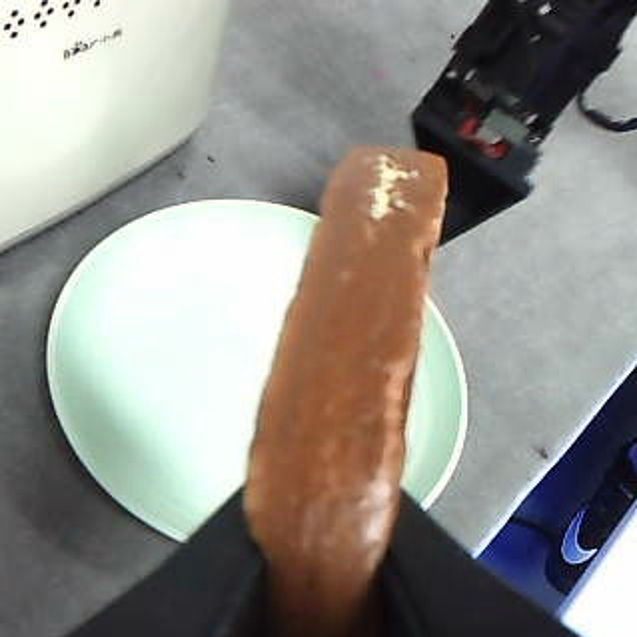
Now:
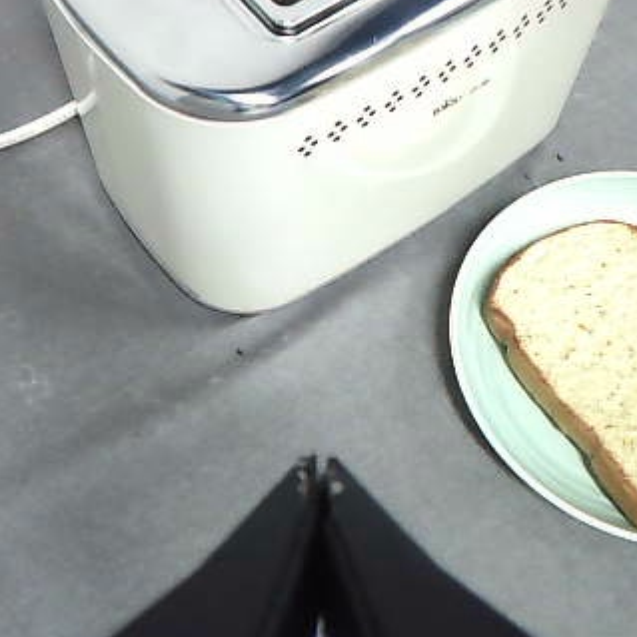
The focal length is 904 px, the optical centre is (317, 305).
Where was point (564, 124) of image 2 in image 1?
[212, 128]
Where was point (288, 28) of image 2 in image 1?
out of view
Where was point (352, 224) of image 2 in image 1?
out of view
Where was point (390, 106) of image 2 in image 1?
[10, 30]
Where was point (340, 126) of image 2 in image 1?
out of view
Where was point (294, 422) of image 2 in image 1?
out of view
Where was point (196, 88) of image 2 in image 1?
out of view
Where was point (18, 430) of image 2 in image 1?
out of view
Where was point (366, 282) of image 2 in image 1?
[12, 274]
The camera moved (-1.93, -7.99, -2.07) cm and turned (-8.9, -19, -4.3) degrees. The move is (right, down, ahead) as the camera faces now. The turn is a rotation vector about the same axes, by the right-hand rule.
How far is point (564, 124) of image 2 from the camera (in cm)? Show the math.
Same point in image 1: (212, 128)
Lens distortion: small
With the camera's turn undone = (212, 128) rotated by (8.9, 19, 4.3) degrees = (538, -26)
Shift in y = -26 - 124 = -150 px
Pixels from centre = -26 - 305 = -331 px
Depth = (focal length * move down - pixels from centre * move ahead) / shift = (904 * (-7.99) - (-331) * (-2.07)) / (-150) = (-7222.96 - 685.17) / (-150) = -7908.13 / (-150) = 52.7 cm
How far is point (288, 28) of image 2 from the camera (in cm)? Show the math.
Same point in image 1: out of view, so can't triangulate
Depth: about 31.9 cm
